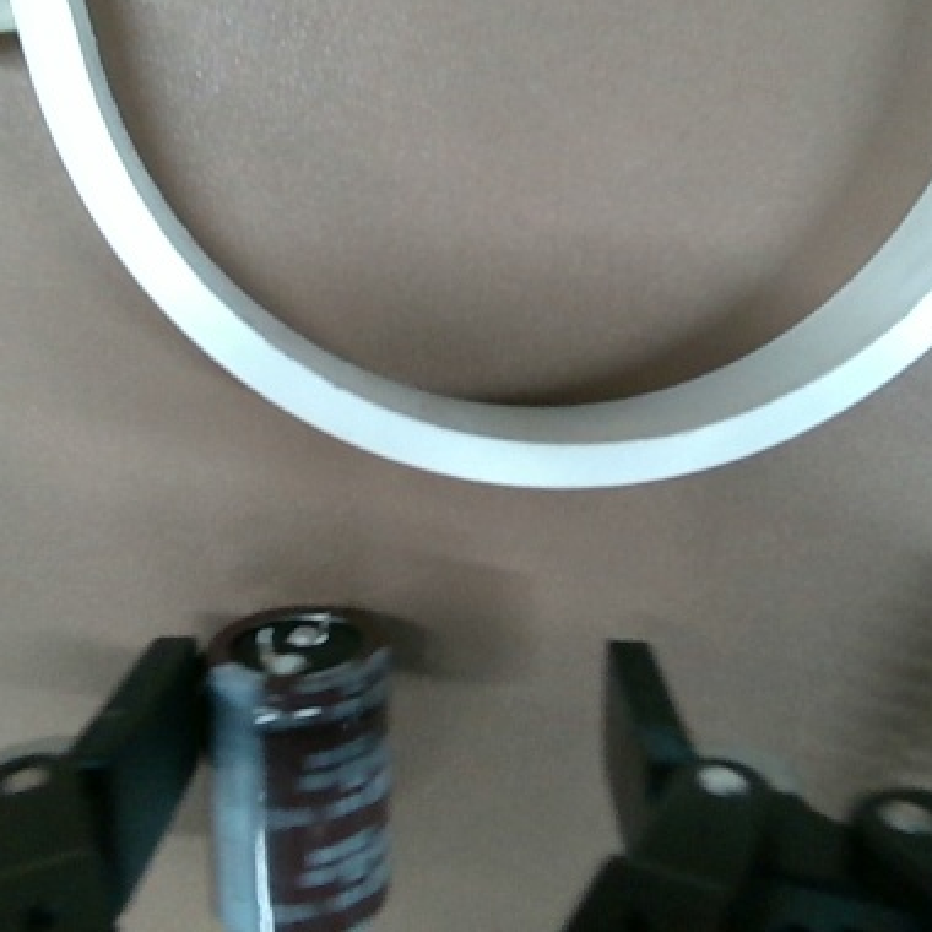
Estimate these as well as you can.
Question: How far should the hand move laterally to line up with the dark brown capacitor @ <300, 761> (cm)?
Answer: 1.3 to the left

